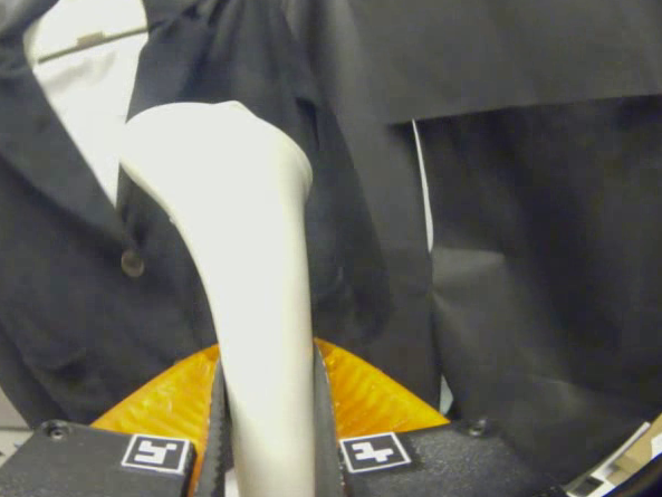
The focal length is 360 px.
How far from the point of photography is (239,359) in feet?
0.38

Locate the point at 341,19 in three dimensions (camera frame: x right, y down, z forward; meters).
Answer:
(0.055, -0.710, 0.798)

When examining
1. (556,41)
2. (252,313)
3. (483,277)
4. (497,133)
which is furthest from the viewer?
(483,277)

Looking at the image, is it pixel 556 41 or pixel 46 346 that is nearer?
pixel 46 346

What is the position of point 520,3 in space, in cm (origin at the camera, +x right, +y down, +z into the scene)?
(32.2, -40.3, 36.4)

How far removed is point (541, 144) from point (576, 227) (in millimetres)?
195

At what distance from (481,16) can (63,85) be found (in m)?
0.62

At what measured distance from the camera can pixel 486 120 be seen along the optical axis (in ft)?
2.25

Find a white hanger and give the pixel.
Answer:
(92, 12)

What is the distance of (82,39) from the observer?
22.3cm

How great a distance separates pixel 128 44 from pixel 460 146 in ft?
2.48

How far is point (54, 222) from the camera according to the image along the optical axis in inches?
9.37

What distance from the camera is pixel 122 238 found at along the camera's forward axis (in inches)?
10.14

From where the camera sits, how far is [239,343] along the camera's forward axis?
0.12 meters

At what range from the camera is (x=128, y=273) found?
10.66 inches

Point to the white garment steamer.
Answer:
(242, 286)

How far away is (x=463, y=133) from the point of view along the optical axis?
770 mm

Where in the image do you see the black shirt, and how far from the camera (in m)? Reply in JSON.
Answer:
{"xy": [41, 239], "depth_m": 0.235}

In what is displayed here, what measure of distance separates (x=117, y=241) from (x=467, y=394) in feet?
3.67

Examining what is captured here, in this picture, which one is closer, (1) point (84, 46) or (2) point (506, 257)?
(1) point (84, 46)
